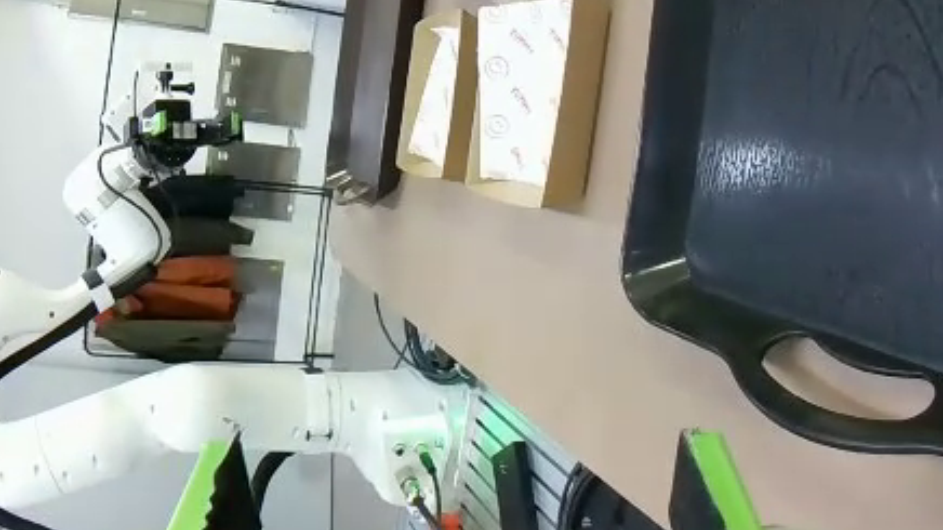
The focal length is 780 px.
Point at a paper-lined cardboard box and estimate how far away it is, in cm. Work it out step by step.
Location: (437, 98)
Opposite edges: (430, 175), (449, 14)
Size in the image = √((449 − 430)² + (175 − 14)²) = 162 px
Actual size ≈ 15.1 cm
Depth = focal length × actual size / size in the image = 780 × 15.1 / 162 = 72.7 cm
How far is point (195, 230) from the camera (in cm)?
391.6
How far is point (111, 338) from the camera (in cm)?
386.1
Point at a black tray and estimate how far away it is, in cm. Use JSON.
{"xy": [885, 156], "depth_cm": 26.7}
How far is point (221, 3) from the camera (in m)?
3.88
